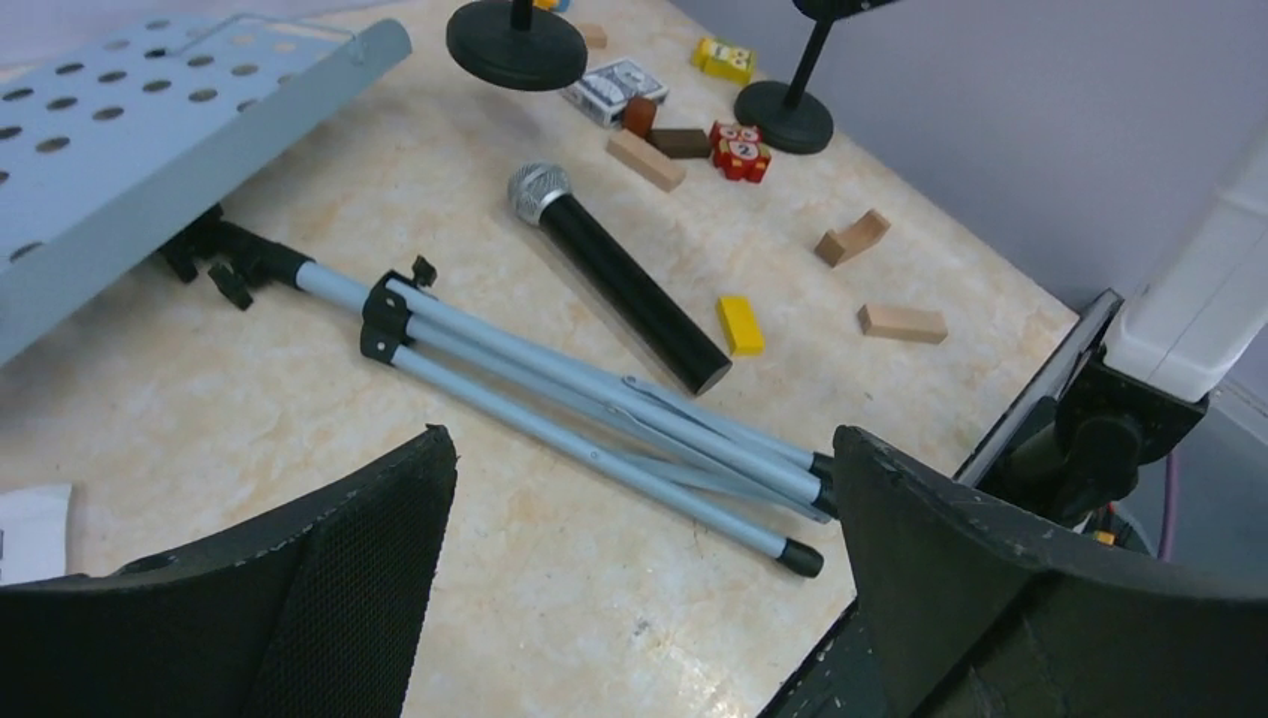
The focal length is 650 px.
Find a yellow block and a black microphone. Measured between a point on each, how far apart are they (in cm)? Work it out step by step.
Yellow block: at (742, 329), depth ~ 50.5 cm
Black microphone: at (539, 190), depth ~ 49.9 cm
Gap in the image plane ~ 19.1 cm
Depth gap = 50.5 - 49.9 = 0.6 cm
Distance = sqrt(gap in the image plane**2 + depth gap**2) = sqrt(19.1**2 + 0.6**2) = 19.1 cm
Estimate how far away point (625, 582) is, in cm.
38.2
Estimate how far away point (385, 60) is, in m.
0.49
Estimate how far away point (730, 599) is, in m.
0.39
